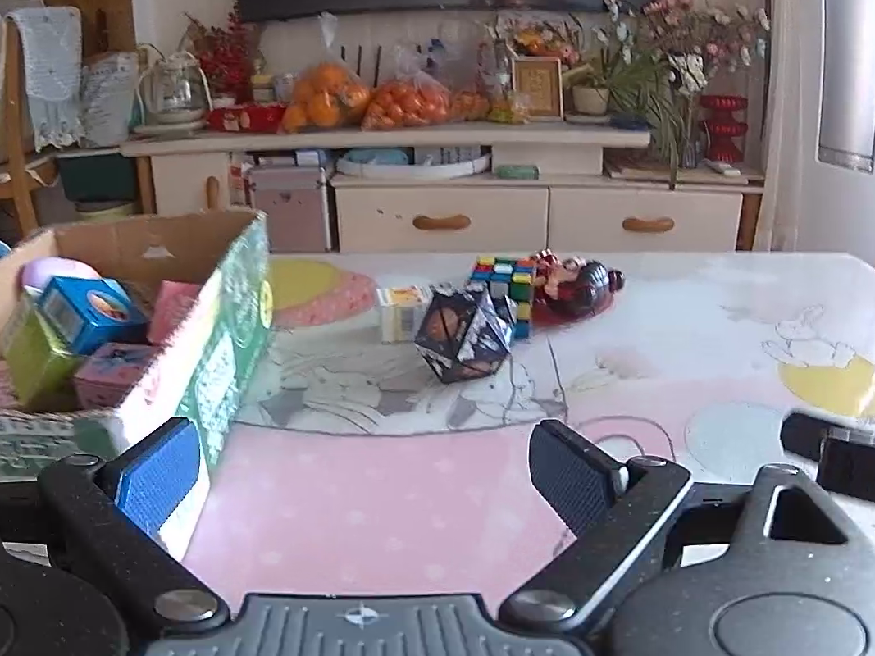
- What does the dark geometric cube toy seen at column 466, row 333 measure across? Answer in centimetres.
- 6 centimetres.
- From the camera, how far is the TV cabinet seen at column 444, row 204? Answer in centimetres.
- 146 centimetres.
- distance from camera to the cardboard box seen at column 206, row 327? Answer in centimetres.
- 33 centimetres.
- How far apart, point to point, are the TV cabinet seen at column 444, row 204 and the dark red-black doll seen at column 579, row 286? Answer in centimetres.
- 101 centimetres.
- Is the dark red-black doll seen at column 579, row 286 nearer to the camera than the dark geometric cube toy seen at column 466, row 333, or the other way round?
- The dark geometric cube toy.
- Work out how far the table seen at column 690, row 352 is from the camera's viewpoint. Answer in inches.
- 17 inches.
